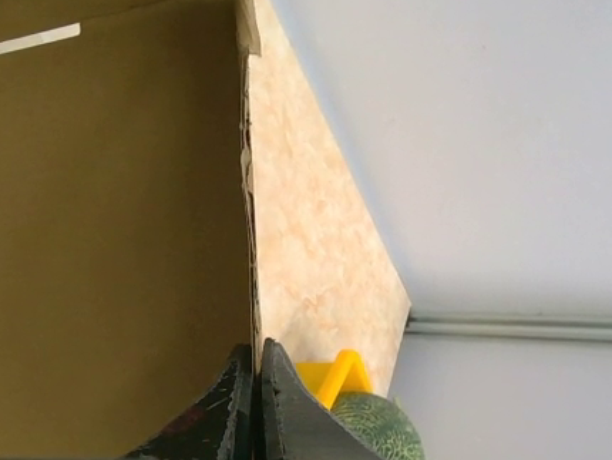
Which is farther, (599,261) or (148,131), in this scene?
(599,261)

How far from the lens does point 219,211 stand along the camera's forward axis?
0.605 ft

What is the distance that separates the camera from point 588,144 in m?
0.55

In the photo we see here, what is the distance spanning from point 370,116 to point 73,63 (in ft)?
1.43

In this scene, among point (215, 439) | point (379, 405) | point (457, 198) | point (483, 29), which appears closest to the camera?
point (215, 439)

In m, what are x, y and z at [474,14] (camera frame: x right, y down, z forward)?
(0.142, -0.181, 0.496)

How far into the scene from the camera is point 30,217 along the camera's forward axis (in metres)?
0.20

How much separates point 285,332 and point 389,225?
0.26 meters

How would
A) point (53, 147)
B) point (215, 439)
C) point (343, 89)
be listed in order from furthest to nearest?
point (343, 89)
point (53, 147)
point (215, 439)

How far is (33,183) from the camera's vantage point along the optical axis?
202 millimetres

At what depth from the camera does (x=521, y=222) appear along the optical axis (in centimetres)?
65.4

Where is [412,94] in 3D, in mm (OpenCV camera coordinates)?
(104, -133, 574)

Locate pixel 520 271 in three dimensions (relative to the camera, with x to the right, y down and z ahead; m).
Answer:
(0.268, 0.053, 0.713)

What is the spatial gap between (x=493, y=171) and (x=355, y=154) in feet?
0.49

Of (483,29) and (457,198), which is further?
(457,198)

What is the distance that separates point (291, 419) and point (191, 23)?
0.15 metres

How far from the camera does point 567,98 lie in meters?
0.53

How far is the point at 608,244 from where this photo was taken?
637 millimetres

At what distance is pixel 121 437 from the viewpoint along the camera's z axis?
18.2 cm

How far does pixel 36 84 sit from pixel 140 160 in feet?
0.18

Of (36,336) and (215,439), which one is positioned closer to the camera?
(215,439)

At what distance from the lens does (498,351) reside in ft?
2.55

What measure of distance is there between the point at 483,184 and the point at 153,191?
19.78 inches
